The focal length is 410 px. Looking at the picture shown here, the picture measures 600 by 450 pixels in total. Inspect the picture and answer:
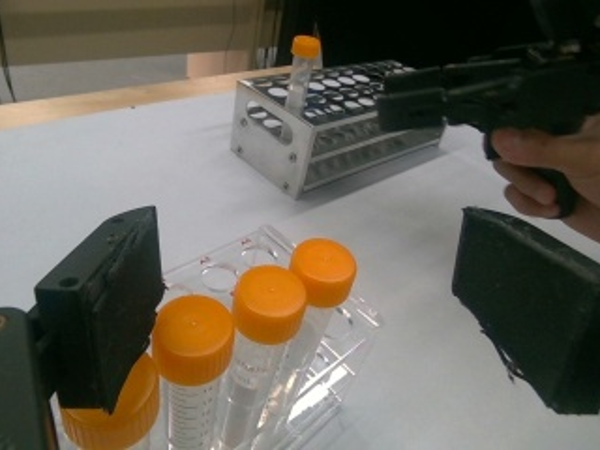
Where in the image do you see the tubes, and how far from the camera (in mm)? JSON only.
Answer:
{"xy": [270, 297], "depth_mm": 111}

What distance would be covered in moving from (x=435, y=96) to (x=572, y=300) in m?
0.206

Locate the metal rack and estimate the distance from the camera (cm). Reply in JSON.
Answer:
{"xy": [310, 149], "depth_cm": 33.8}

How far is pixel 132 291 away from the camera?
75 millimetres

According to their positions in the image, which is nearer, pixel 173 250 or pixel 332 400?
pixel 332 400

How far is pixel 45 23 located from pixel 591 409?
166.9 centimetres

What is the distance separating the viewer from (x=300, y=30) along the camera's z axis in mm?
1526

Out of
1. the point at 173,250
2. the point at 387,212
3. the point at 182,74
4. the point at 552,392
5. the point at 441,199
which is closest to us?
the point at 552,392

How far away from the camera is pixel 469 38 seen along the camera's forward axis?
1109 mm

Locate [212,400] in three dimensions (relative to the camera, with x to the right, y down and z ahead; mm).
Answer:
(-24, 48, 110)

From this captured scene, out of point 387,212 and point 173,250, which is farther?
point 387,212

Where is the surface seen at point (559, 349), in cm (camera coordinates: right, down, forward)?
(4.4, 2.1, 7.3)

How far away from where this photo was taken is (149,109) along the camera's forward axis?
0.453 meters

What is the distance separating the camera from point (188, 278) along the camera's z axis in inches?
7.09

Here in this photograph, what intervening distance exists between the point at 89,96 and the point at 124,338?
51.4 centimetres

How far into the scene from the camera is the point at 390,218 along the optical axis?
373mm

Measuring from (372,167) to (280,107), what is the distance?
13.8 centimetres

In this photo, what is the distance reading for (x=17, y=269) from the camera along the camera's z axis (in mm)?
246

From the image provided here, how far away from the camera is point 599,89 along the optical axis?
0.739 ft
